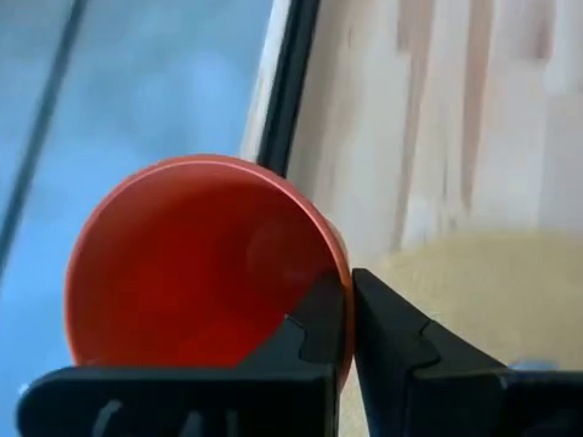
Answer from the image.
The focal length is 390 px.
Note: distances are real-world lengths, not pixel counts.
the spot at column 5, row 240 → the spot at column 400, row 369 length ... 76.4 in.
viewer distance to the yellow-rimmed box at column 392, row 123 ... Not in the image.
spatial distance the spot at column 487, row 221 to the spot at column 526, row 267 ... 1.5 in.
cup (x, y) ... column 198, row 267
